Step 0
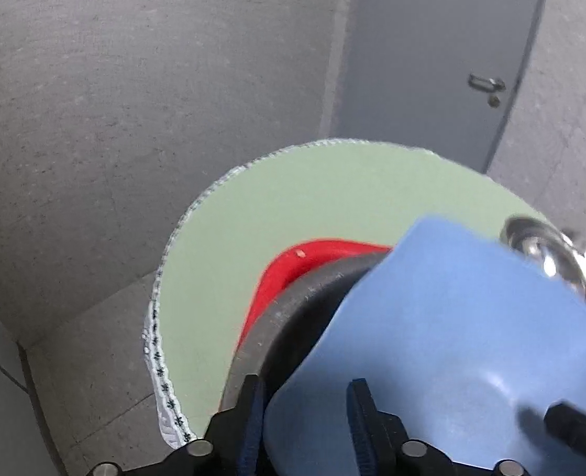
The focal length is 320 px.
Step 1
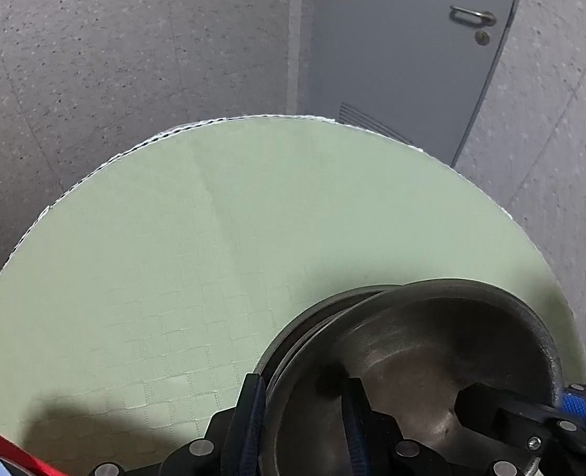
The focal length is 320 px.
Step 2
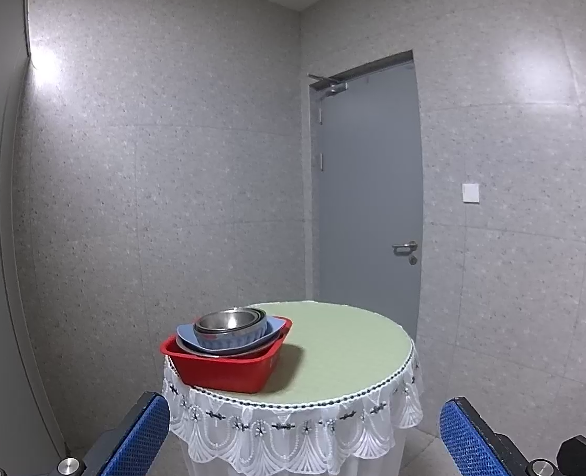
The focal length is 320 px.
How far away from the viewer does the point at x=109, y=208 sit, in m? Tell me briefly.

Somewhere near 1.65 meters.

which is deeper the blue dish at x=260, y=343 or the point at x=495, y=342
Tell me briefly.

The point at x=495, y=342 is the more distant one.

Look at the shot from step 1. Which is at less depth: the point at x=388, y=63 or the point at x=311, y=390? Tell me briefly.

Going with the point at x=311, y=390.

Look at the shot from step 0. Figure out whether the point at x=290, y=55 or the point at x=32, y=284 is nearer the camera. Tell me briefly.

The nearer one is the point at x=32, y=284.

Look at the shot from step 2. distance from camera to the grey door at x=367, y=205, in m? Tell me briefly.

2.08 meters.

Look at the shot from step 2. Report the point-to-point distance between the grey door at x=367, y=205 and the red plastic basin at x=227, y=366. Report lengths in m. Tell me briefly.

Around 1.71 meters, point to point.

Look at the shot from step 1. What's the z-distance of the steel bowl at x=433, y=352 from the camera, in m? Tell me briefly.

I'd say 0.13 meters.

